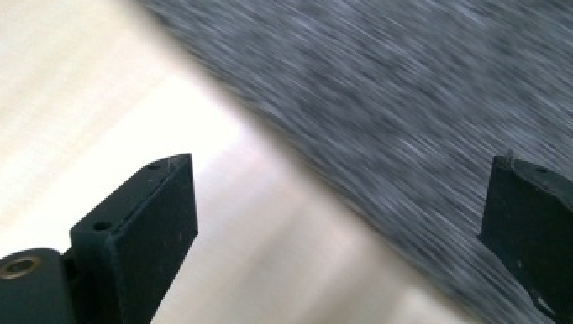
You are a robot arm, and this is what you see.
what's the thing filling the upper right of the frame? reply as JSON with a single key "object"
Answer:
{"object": "fuzzy textile surface, possibly a rug or carpet"}
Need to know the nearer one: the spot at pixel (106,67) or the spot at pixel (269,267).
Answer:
The nearer one is the spot at pixel (269,267).
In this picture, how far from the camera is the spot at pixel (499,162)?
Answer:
It's roughly 3 inches from the lens.
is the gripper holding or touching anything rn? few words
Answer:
nothing, jaws are open and empty
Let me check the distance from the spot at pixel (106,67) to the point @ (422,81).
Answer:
The distance is about 5 inches.
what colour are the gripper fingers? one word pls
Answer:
Black
